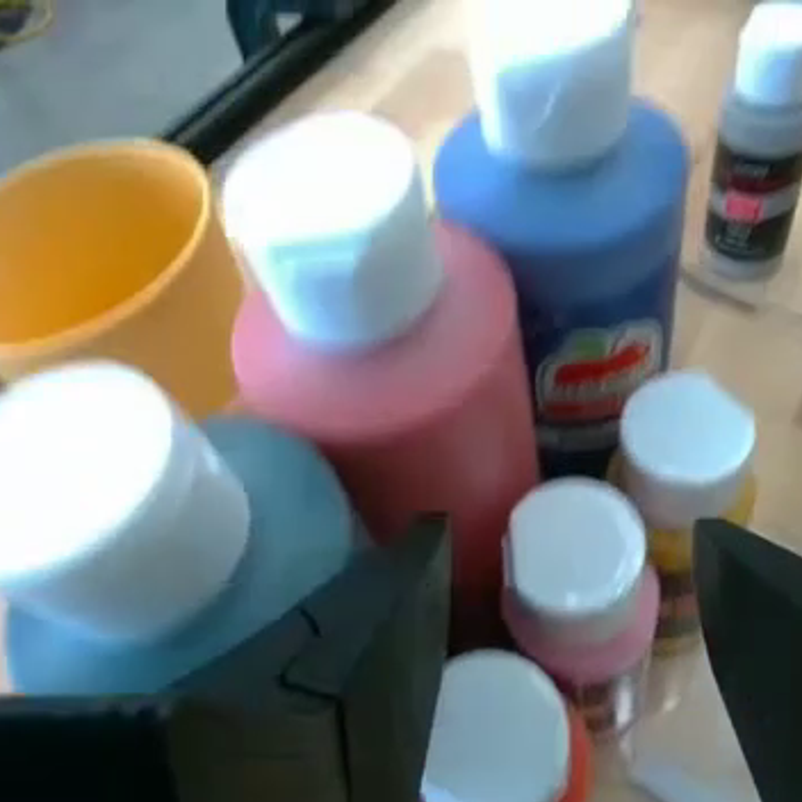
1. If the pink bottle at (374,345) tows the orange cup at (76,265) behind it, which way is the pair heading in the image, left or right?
right
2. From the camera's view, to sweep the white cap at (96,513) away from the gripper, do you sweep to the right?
no
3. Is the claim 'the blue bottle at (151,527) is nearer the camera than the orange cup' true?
yes
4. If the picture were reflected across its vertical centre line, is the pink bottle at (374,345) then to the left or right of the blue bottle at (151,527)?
left
